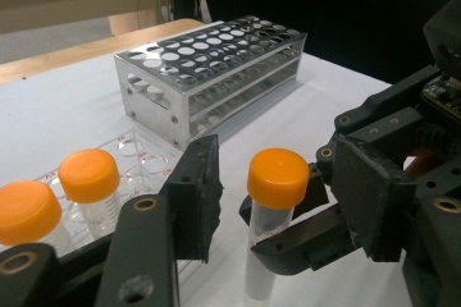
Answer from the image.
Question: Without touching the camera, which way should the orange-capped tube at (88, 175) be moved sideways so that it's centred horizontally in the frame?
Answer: right

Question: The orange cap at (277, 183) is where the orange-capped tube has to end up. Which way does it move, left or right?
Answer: right

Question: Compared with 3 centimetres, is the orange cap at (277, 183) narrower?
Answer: yes

